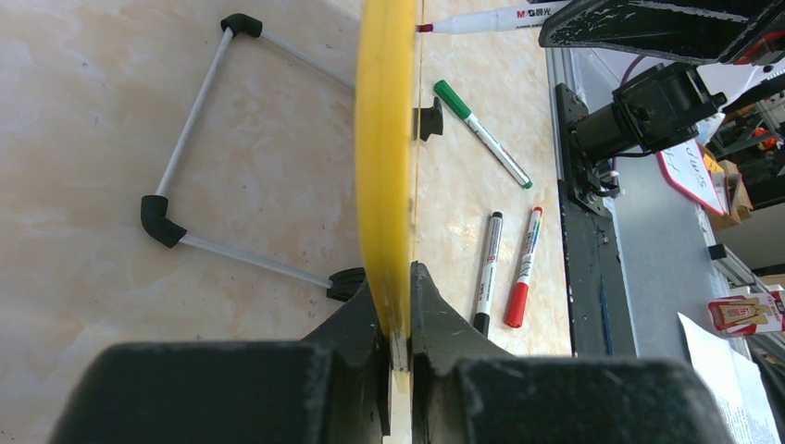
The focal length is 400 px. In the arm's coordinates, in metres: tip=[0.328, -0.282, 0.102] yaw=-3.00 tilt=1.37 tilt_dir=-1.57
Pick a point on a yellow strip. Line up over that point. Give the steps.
Yellow strip: pixel (385, 57)
Where the gripper would land: (300, 318)
Gap right in the picture ~ -0.057 m (measured in the arm's xy plane; from this camera angle, the point appears right of the landing spot)
Gap up in the picture ~ 0.004 m
Picture right, in the arm's axes = (cos(yaw), sin(yaw)) = (cos(-3.00), sin(-3.00)) = (-0.990, -0.141)
Picture up, in the arm's axes = (-sin(yaw), cos(yaw)) = (0.141, -0.990)
Move = gap right * picture right + gap up * picture up = -0.057 * (-0.990, -0.141) + 0.004 * (0.141, -0.990) = (0.057, 0.004) m
New position = tip + move = (0.328, -0.282) + (0.057, 0.004) = (0.385, -0.278) m
Distance to move = sqrt(0.057**2 + 0.004**2) = 0.057 m
Lined up before moving (within 0.02 m)? 0.057 >= 0.02, so no
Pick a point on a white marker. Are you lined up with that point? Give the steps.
White marker: pixel (516, 18)
Where the gripper would land: (300, 318)
Gap right in the picture ~ 0.033 m
Gap up in the picture ~ 0.118 m
Picture right, in the arm's axes = (cos(yaw), sin(yaw)) = (cos(-3.00), sin(-3.00)) = (-0.990, -0.141)
Picture up, in the arm's axes = (-sin(yaw), cos(yaw)) = (0.141, -0.990)
Move = gap right * picture right + gap up * picture up = 0.033 * (-0.990, -0.141) + 0.118 * (0.141, -0.990) = (-0.016, -0.121) m
New position = tip + move = (0.328, -0.282) + (-0.016, -0.121) = (0.312, -0.403) m
Distance to move = sqrt((-0.016)**2 + (-0.121)**2) = 0.122 m
Lined up (within 0.02 m)? 0.122 >= 0.02, so no
